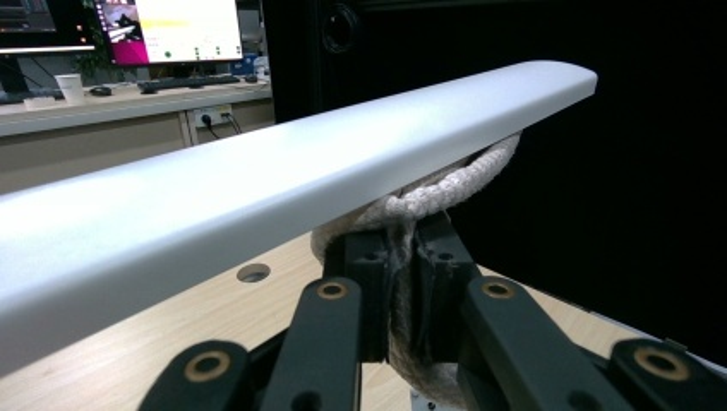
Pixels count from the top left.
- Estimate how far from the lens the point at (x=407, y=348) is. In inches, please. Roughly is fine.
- around 3 inches
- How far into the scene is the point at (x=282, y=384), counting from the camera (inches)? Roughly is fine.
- around 2 inches
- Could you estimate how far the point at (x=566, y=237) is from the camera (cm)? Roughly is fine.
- around 109 centimetres
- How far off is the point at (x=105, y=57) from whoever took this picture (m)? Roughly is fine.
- around 1.70 metres
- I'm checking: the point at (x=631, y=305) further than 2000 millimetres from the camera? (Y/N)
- N
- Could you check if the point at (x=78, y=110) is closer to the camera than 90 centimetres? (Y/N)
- N
